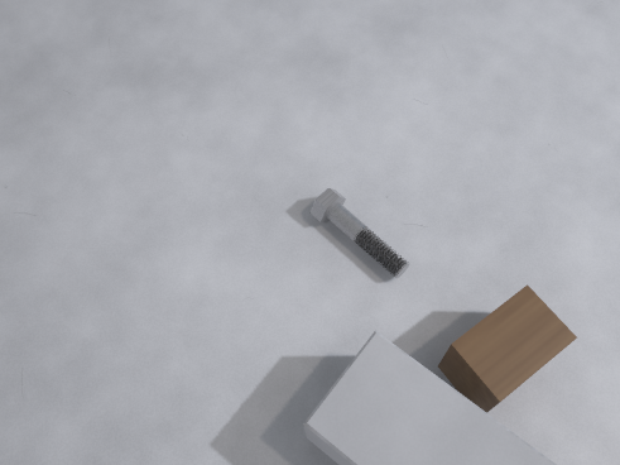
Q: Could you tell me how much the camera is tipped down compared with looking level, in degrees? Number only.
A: 64
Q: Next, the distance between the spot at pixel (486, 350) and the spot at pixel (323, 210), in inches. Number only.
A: 4.0
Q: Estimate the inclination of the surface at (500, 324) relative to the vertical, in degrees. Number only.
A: 90
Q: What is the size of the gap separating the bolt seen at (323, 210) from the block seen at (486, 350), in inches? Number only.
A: 1.6
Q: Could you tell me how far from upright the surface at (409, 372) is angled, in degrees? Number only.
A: 90
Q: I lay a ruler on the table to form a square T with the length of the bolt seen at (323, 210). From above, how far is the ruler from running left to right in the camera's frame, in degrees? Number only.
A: 40
